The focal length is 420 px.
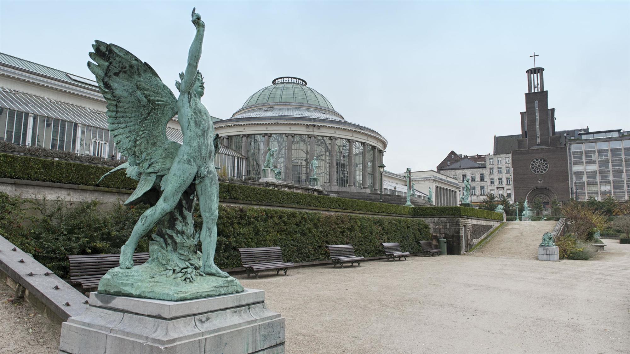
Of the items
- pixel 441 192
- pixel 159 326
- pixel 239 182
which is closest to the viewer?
pixel 159 326

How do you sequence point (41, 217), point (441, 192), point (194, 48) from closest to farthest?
point (194, 48), point (41, 217), point (441, 192)

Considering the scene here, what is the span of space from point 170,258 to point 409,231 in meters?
20.8

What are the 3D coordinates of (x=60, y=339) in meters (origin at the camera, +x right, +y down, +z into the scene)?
(-2.57, 1.65, 4.30)

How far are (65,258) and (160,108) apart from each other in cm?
580

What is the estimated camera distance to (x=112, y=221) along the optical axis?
10.1 metres

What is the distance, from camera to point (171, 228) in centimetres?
466

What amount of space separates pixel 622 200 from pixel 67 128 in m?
86.3

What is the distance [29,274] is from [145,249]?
174 inches

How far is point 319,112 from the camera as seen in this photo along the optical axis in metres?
48.1

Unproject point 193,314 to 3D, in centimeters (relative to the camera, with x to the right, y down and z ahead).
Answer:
(-110, 125, 386)

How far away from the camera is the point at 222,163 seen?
3559 centimetres

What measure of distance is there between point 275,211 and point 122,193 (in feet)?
18.4

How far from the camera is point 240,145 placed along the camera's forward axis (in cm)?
4231

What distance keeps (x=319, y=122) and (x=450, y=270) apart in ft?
92.4

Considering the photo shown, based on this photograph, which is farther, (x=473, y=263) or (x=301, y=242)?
(x=473, y=263)

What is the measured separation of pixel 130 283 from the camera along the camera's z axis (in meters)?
4.13

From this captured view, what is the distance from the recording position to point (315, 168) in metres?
32.4

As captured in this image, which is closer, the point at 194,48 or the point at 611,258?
the point at 194,48

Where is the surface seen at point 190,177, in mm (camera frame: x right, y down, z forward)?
(-1344, 2, 4586)

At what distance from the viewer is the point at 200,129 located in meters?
4.70

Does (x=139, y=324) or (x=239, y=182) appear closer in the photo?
(x=139, y=324)

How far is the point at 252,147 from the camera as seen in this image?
137 ft
